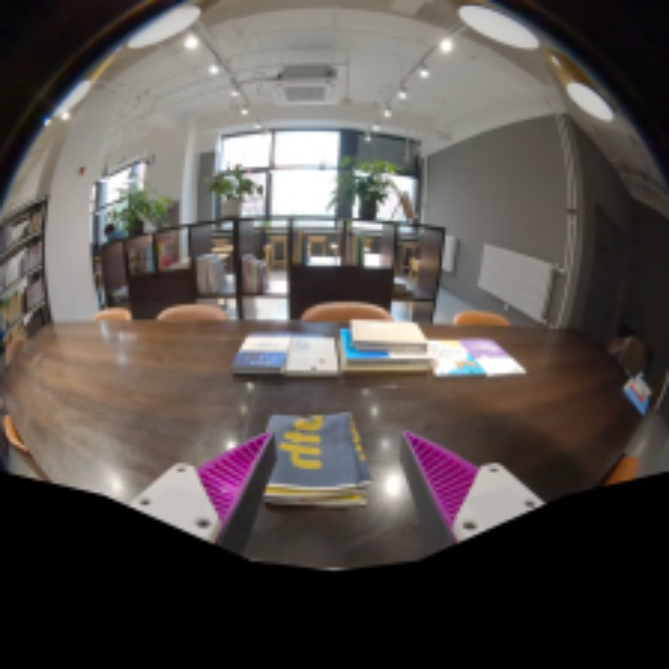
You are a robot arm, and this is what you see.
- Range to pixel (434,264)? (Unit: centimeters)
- I'd say 188.1 cm.
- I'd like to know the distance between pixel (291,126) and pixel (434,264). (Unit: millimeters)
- Roughly 5072 mm.
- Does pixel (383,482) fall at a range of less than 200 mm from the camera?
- Nope
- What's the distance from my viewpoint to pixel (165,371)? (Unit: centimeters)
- The camera is 68.1 cm from pixel (165,371).
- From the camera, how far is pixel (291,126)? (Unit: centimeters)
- 437.1 cm, roughly.
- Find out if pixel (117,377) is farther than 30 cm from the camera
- Yep
